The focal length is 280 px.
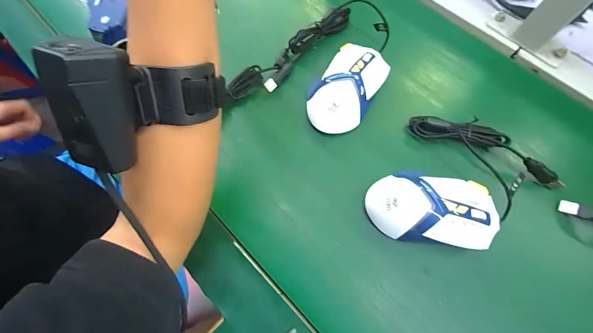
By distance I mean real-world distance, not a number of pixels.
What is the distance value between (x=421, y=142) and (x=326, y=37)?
0.184 m

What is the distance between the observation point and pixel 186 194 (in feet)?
0.661

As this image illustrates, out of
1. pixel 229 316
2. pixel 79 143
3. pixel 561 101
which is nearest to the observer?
pixel 79 143

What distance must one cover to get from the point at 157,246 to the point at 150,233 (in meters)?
0.010

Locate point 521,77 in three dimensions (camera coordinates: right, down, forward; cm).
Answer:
(28.7, -11.5, 35.6)

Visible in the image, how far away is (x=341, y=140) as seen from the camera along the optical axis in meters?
0.320

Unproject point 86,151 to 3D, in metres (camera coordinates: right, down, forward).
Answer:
(-0.116, -0.008, 0.153)

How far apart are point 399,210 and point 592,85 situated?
1.017ft

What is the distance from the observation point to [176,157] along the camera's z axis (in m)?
0.190

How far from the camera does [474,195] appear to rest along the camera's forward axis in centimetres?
26.3

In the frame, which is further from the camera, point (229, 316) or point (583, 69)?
point (583, 69)

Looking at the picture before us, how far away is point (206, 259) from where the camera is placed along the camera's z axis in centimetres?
27.2

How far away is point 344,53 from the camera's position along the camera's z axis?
324 millimetres

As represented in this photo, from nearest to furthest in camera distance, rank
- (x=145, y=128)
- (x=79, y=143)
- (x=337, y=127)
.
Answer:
(x=79, y=143)
(x=145, y=128)
(x=337, y=127)

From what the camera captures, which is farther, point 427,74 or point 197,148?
point 427,74

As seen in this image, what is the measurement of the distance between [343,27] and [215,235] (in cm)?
30.9

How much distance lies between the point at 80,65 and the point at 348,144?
25.0 cm

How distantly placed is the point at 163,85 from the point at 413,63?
12.41 inches

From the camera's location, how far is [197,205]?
21.1 centimetres

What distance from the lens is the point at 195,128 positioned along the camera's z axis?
18.5 cm

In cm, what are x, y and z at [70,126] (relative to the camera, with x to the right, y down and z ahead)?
(-11.4, -2.0, 14.0)

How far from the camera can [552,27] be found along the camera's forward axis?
1.044ft

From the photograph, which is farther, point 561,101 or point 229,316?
point 561,101
